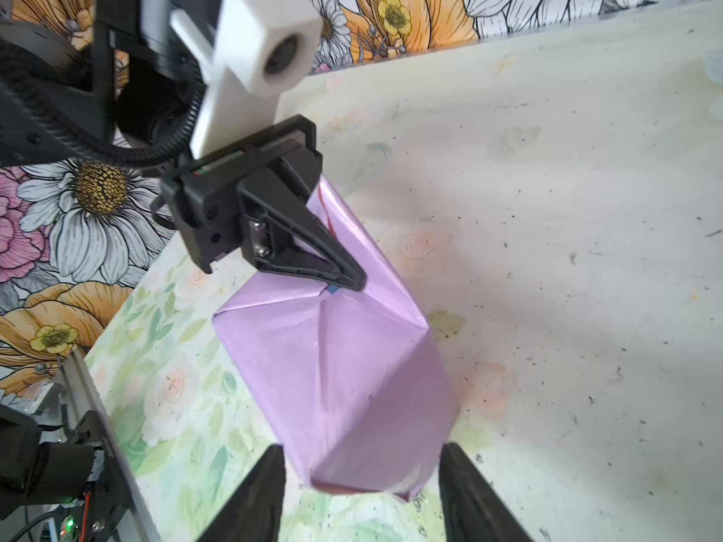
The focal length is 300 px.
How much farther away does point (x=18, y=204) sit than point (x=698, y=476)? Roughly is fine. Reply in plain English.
That's about 347 millimetres.
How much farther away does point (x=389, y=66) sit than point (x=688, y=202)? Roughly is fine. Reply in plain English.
That's about 316 millimetres.
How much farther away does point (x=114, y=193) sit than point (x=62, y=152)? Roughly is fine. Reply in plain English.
That's about 414 millimetres.
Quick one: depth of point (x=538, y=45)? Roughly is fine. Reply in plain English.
Looks like 397 millimetres.
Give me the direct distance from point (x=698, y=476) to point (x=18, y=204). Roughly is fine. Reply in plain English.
I'd say 862 millimetres.
